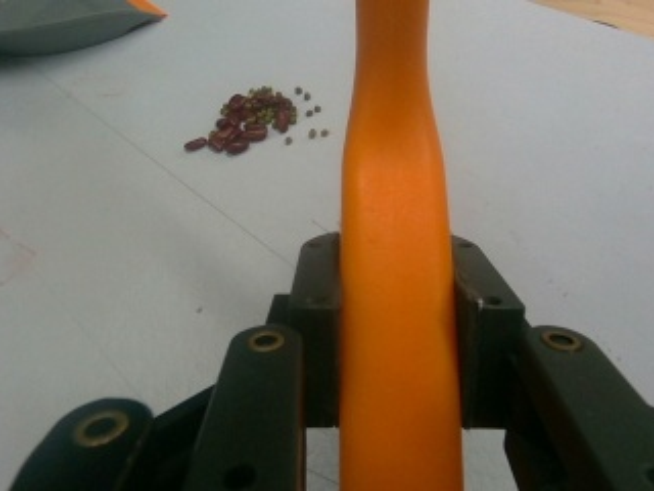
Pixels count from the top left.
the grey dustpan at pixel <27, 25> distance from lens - 15.1 inches.
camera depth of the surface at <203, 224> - 10.0 inches.
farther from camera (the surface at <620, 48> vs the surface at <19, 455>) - The surface at <620, 48>.
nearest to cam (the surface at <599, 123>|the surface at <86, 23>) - The surface at <599, 123>.
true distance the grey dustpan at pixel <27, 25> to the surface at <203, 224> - 11.2 inches.
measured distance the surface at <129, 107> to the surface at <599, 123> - 12.4 inches.
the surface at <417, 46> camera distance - 3.9 inches.
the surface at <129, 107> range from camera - 12.7 inches.
